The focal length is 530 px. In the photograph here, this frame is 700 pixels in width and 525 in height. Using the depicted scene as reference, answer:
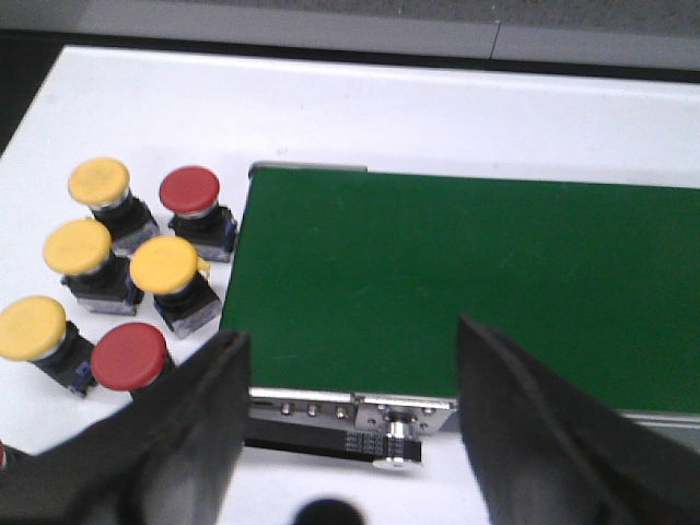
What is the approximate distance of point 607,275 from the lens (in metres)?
0.316

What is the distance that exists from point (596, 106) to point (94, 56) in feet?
1.532

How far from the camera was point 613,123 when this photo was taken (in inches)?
18.46

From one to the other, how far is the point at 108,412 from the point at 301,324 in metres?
0.145

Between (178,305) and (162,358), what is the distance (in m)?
0.056

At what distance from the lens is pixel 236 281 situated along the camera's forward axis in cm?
31.3

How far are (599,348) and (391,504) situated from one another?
14.8 centimetres

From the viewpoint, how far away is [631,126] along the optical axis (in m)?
0.467

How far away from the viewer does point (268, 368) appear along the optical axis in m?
0.285

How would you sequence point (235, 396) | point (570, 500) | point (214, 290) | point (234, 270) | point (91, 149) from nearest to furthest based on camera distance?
point (570, 500) < point (235, 396) < point (234, 270) < point (214, 290) < point (91, 149)

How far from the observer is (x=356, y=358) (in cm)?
28.9

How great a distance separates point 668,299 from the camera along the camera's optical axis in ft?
1.011

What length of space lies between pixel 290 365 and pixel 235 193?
0.185 meters

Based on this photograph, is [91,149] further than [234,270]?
Yes

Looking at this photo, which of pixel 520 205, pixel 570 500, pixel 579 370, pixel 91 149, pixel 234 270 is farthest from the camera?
pixel 91 149

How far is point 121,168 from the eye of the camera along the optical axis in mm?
350

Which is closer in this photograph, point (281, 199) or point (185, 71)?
point (281, 199)

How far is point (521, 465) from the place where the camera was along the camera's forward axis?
0.088 meters

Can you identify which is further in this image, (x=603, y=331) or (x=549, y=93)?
(x=549, y=93)

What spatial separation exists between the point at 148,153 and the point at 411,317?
0.908 feet

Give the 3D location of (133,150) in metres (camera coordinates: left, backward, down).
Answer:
(0.182, -0.452, -0.074)

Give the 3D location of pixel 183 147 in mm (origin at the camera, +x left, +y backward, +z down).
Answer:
(141, -453, -77)

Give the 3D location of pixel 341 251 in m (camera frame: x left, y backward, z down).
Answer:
(0.006, -0.324, 0.008)
